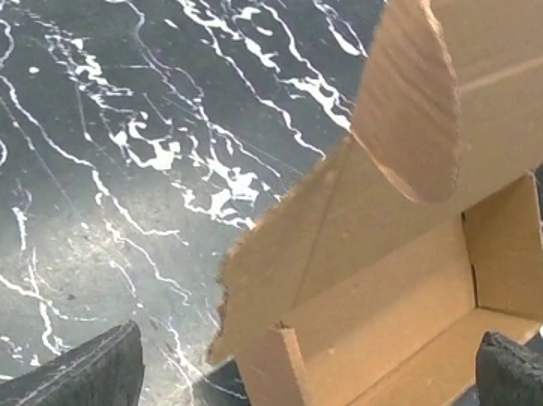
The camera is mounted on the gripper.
Q: Suppose you trimmed away the left half of the picture. Would most of the thin cardboard at x=356, y=321 remain?
A: yes
Q: Splitting the image down the middle and listing items per half, on which half's list, left or right, does the box at x=369, y=361 not appear?
A: left
